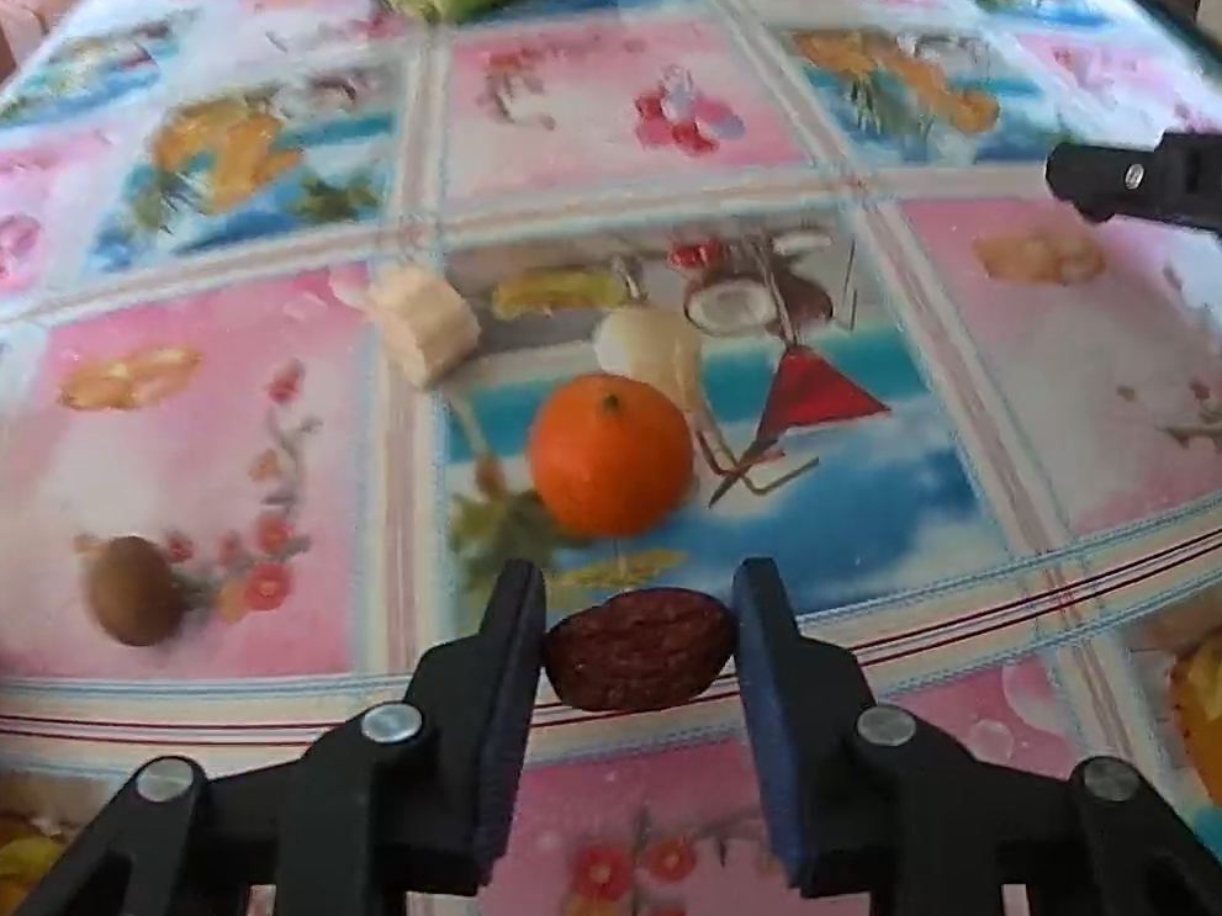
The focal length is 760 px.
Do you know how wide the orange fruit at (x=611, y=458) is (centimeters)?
3.2 cm
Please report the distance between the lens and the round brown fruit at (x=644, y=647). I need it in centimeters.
11.4 cm
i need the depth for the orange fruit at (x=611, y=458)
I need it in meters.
0.141 m
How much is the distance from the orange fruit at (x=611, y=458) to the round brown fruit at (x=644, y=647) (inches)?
1.5 in
